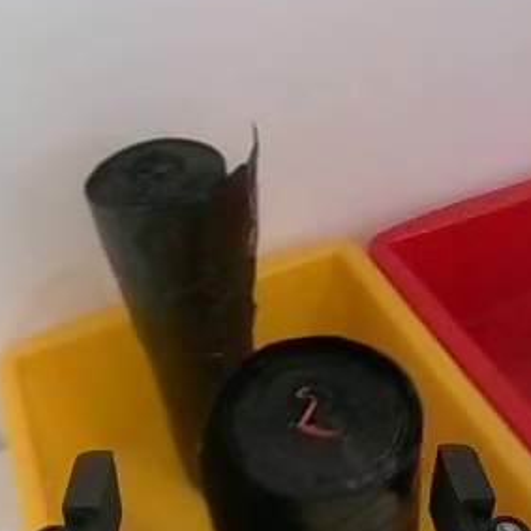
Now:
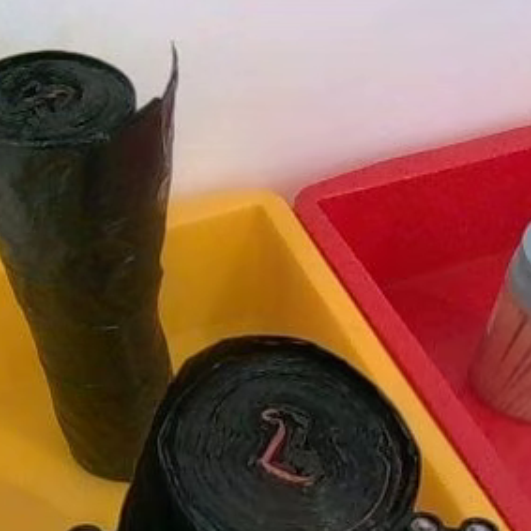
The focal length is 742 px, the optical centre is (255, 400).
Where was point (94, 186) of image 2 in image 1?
[198, 236]
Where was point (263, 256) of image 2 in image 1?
[344, 296]
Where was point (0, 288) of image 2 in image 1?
[126, 335]
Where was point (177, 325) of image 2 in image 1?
hidden
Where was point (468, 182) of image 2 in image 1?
[526, 217]
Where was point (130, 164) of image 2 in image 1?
[225, 217]
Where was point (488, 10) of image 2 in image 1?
[525, 67]
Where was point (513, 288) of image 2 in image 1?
out of view
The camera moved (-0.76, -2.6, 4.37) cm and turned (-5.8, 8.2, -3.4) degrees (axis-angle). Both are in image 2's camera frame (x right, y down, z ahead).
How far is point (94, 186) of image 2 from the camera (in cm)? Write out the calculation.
Match in image 1: (198, 236)
Lens distortion: small
Without the rotation = (198, 236) rotated by (5.8, -8.2, 3.4) degrees = (99, 144)
Shift in y = 144 - 186 = -42 px
Pixels from centre = 144 - 400 = -256 px
Depth = (focal length * move down - pixels from centre * move ahead) / shift = (742 * (-2.6) - (-256) * 4.37) / (-42) = (-1929.2 - (-1118.72)) / (-42) = -810.48 / (-42) = 19.3 cm
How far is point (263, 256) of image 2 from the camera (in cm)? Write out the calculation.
Match in image 1: (344, 296)
Lens distortion: small
Without the rotation = (344, 296) rotated by (5.8, -8.2, 3.4) degrees = (246, 221)
Shift in y = 221 - 256 = -35 px
Pixels from centre = 221 - 400 = -179 px
Depth = (focal length * move down - pixels from centre * move ahead) / shift = (742 * (-2.6) - (-179) * 4.37) / (-35) = (-1929.2 - (-782.23)) / (-35) = -1146.97 / (-35) = 32.8 cm
